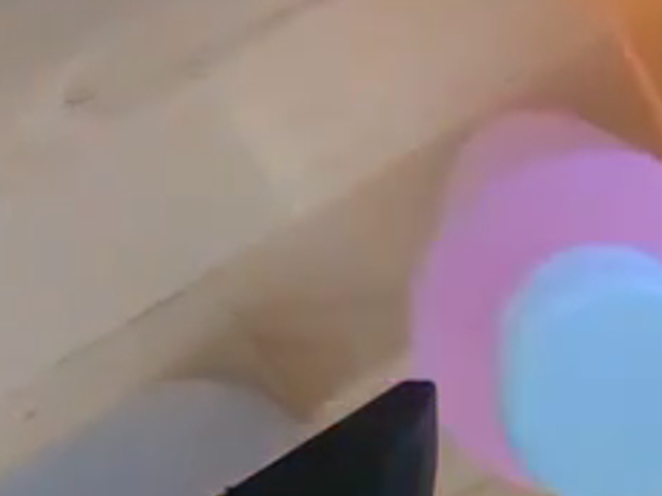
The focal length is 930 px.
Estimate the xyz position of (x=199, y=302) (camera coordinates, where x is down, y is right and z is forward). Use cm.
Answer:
(1.5, -3.5, 27.4)

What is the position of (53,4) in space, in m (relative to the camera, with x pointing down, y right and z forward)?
(-0.064, -0.070, 0.265)

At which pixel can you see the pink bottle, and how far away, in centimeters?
[591,322], 9.4 centimeters

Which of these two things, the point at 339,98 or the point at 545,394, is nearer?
the point at 545,394

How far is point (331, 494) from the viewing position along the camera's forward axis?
0.250 ft

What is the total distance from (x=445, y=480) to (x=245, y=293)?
7.9 cm

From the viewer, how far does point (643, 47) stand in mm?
240

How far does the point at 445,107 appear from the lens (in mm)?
253

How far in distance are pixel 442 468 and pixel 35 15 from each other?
0.543 ft

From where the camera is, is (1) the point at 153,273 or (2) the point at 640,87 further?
(1) the point at 153,273

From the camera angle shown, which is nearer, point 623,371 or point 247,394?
point 623,371

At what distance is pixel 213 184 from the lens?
0.27 metres

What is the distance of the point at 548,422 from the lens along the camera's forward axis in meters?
0.10

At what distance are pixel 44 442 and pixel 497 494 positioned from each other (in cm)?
13.1

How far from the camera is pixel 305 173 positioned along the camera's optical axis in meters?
0.26

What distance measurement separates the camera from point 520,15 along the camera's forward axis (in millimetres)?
245

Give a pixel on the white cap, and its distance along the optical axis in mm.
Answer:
(614,379), 94 mm

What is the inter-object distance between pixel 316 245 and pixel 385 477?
0.18 metres

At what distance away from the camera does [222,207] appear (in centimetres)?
26.8
